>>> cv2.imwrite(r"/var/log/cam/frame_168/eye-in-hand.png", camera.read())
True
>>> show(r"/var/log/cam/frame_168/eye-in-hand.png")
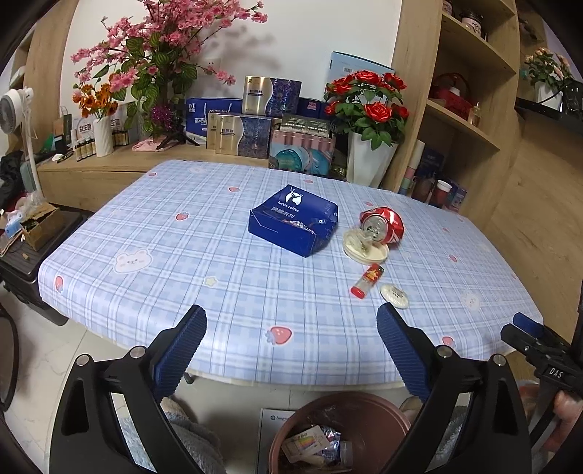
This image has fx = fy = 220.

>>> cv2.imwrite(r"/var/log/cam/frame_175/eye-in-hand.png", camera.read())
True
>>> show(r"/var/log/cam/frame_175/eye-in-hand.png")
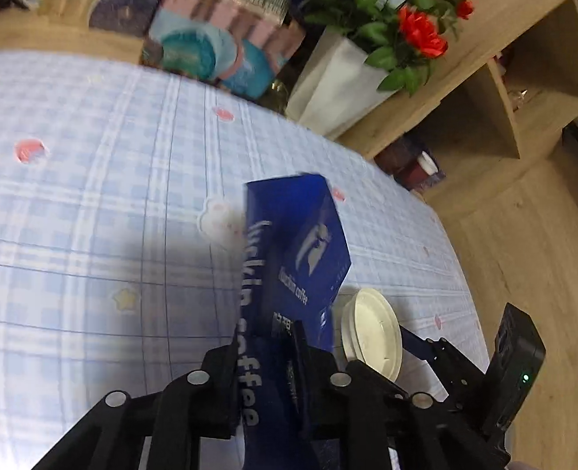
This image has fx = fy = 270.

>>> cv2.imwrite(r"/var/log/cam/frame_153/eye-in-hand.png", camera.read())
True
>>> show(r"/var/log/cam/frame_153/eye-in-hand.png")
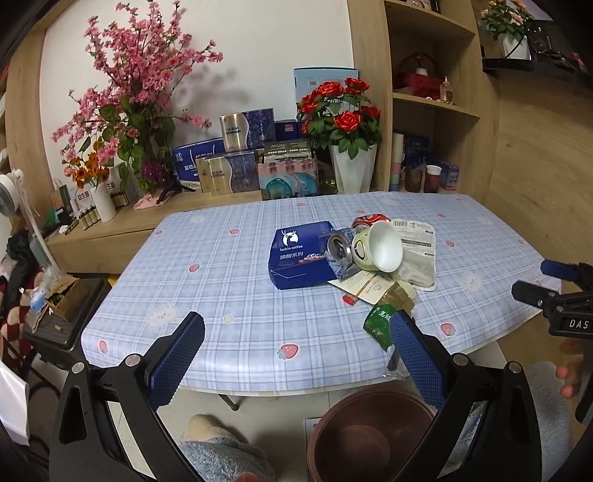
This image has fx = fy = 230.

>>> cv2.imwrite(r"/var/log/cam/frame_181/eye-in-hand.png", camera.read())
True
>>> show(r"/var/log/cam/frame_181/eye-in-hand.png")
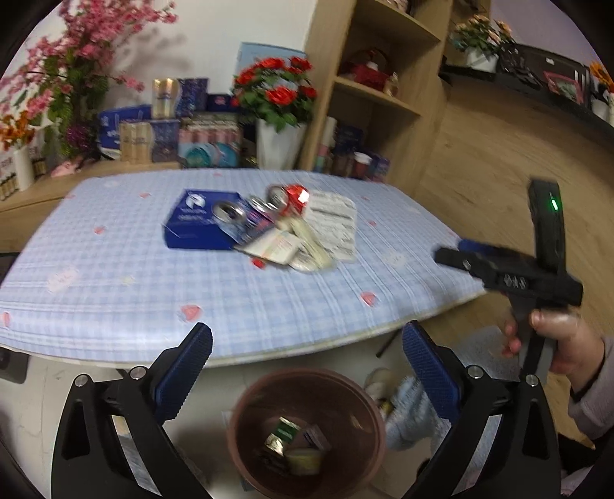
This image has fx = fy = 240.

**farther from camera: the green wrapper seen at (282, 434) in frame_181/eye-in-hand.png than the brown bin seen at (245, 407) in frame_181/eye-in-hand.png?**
Yes.

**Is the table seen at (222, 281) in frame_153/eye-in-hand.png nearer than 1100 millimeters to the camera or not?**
Yes.

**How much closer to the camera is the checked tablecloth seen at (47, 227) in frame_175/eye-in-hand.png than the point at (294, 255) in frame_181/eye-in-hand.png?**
243 millimeters.

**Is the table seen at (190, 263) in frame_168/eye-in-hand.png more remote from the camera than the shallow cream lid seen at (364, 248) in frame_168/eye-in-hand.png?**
No.

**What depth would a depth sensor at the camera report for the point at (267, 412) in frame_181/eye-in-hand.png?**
480 millimeters.

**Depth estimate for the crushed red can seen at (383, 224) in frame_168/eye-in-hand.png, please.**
381 millimeters.

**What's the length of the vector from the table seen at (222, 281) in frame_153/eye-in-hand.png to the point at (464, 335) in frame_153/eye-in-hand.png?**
455 millimeters.

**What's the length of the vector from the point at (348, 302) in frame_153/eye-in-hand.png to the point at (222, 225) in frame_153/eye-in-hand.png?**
421 millimeters.

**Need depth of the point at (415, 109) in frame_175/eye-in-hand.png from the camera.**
426 millimeters.

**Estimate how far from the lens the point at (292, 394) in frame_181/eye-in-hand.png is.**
443 millimeters.

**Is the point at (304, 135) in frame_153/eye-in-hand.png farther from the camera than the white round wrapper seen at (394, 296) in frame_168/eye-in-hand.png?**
Yes.

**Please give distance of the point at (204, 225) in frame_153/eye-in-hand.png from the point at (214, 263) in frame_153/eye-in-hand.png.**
208 millimeters.

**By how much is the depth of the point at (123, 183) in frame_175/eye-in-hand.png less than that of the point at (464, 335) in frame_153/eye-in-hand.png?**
100 millimeters.

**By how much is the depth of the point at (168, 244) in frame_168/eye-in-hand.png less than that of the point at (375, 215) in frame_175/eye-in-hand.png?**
93 millimeters.

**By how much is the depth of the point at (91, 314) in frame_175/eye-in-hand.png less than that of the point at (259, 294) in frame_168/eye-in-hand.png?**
164 millimeters.

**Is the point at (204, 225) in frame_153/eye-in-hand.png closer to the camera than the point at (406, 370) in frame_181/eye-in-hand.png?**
Yes.

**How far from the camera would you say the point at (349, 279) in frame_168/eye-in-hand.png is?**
336 millimeters.

